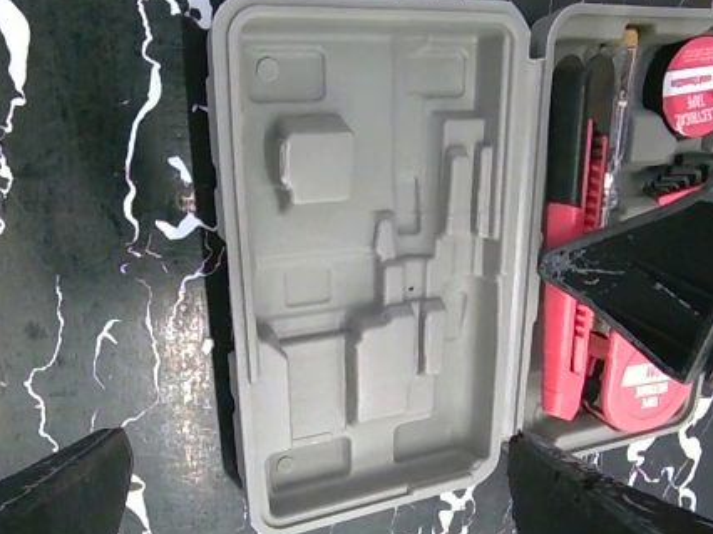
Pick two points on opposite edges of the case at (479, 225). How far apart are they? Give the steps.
Real size ~ 19.9 cm
Endpoints: (470, 483), (488, 2)
Size in the image = sqrt((488 - 470)**2 + (483 - 2)**2) = 481 px
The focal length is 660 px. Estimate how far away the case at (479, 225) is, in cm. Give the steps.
Distance = focal length * real size / size in the image = 660 * 19.9 / 481 = 27.3 cm
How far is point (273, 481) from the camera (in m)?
0.280
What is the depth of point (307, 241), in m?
0.254
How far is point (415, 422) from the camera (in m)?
0.296
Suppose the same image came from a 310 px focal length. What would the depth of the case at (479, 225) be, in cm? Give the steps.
Distance = focal length * real size / size in the image = 310 * 19.9 / 481 = 12.8 cm
